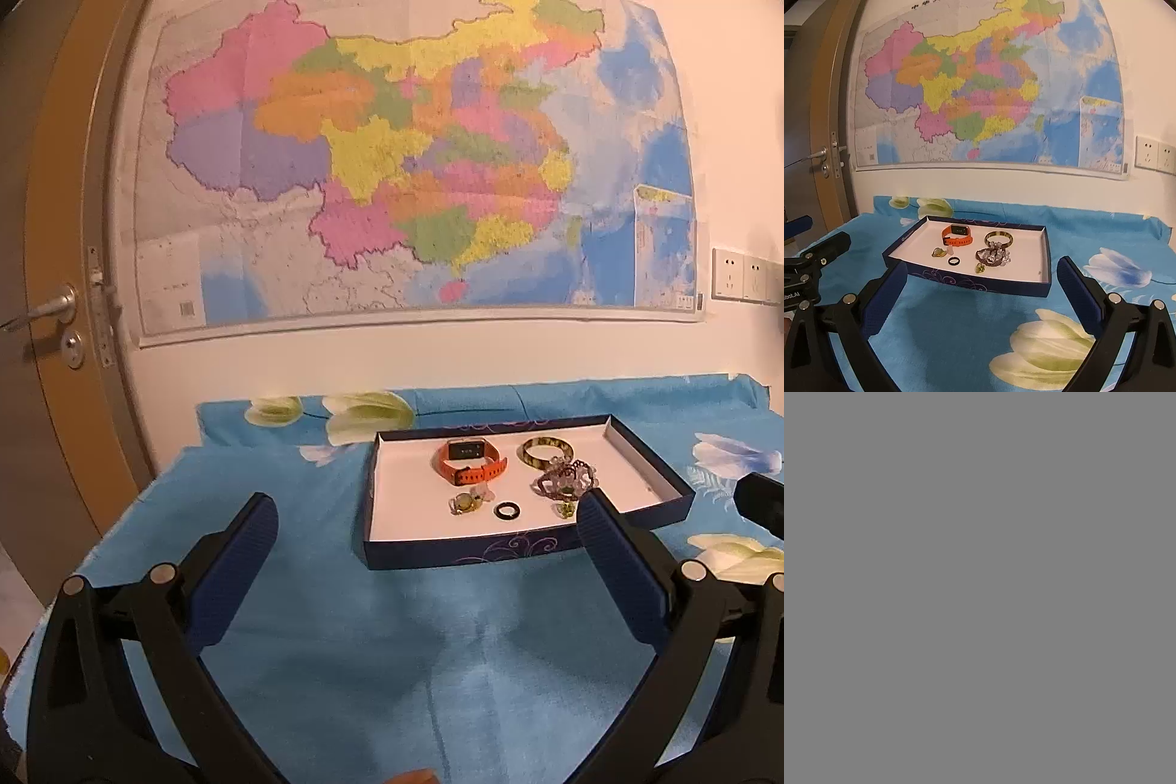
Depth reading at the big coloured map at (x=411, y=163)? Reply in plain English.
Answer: Depth: 0.408 m.
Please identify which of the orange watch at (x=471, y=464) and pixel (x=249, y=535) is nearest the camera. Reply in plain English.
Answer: The nearer one is pixel (x=249, y=535).
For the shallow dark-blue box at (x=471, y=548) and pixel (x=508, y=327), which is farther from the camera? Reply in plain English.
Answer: Pixel (x=508, y=327) is deeper.
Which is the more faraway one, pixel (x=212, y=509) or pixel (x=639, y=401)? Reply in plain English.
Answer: Pixel (x=639, y=401) is the more distant one.
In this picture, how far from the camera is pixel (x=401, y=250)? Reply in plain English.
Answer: 0.450 m or so.
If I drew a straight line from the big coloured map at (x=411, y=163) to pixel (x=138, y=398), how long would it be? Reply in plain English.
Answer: They're about 0.575 m apart.
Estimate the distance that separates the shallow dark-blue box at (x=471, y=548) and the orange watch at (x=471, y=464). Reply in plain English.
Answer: Best guess: 0.146 m.
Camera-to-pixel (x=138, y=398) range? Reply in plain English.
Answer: 0.544 m from the camera.
